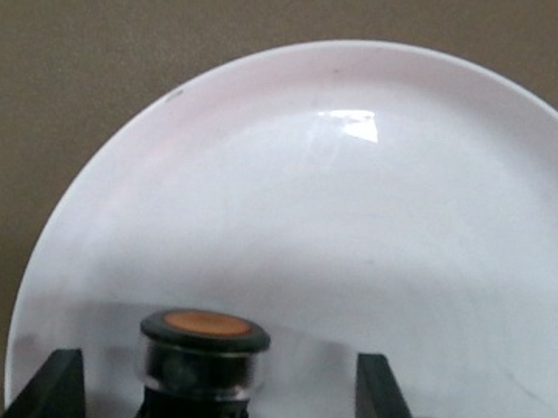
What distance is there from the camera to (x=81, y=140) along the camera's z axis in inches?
7.02

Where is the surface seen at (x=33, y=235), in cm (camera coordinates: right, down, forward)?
(-7.3, 0.8, 17.9)

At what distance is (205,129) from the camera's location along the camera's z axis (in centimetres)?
17.3

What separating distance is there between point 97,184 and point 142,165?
0.047ft

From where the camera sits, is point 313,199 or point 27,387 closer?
point 27,387

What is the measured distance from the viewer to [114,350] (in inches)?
6.96

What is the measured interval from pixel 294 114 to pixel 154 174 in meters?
0.044

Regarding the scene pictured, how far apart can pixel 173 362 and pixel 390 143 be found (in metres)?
0.087

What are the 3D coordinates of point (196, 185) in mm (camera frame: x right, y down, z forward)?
(-24, -7, 176)

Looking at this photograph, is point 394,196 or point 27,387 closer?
point 27,387

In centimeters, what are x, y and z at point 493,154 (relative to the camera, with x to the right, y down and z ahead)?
(6.3, -1.6, 17.8)

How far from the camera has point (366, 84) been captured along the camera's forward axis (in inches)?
6.85

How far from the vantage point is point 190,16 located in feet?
0.587

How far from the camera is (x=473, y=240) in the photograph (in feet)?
0.598

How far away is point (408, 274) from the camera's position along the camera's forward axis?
0.599 feet

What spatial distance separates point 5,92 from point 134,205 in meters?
0.053

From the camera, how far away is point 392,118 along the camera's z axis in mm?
177

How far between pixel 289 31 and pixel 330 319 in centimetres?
8.8

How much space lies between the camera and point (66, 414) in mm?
143

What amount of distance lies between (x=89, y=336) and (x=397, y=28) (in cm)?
13.0
